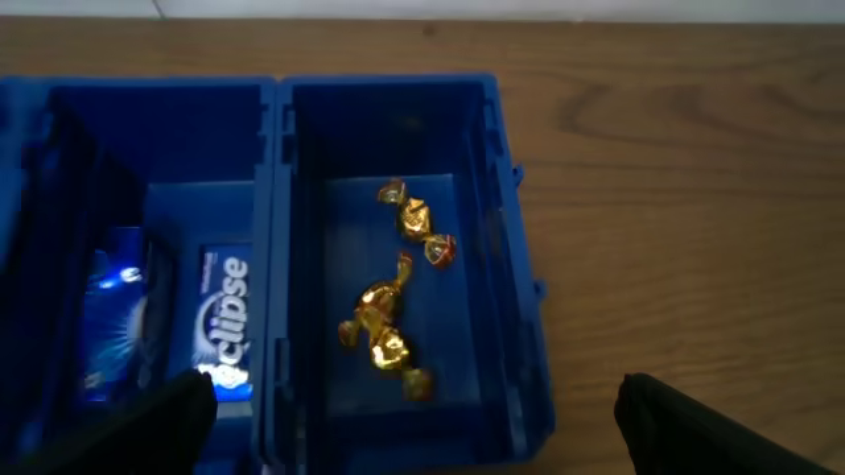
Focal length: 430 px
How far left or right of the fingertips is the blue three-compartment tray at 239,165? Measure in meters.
About 0.10 m to the left, I think.

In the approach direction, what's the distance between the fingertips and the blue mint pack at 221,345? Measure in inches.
3 in or so.

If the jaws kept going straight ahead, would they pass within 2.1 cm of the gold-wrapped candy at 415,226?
Nope

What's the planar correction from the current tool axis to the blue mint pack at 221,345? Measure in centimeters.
The in-plane displacement from the gripper axis to the blue mint pack at 221,345 amounts to 9 cm to the left and 6 cm down.

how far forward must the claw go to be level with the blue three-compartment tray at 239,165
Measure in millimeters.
Still 155 mm.

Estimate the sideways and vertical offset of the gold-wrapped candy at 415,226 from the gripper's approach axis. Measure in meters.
Aligning the claw with the gold-wrapped candy at 415,226 in gripper coordinates takes 0.01 m to the left and 0.03 m down.

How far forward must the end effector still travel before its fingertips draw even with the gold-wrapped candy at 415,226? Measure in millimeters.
145 mm in the pointing direction.

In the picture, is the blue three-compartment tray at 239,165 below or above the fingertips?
In the picture, the blue three-compartment tray at 239,165 is above the fingertips.

